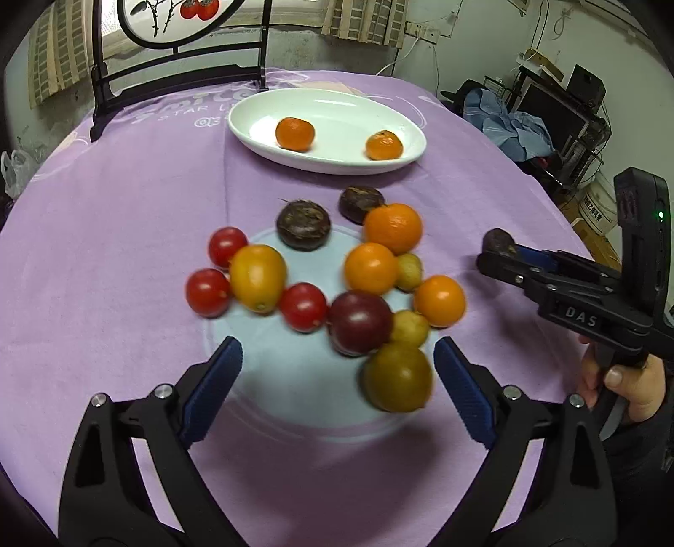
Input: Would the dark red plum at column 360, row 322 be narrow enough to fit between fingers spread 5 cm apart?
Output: yes
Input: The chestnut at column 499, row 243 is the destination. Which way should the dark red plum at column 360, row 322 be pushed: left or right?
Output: right
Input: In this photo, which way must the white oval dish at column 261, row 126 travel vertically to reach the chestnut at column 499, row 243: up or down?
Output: down
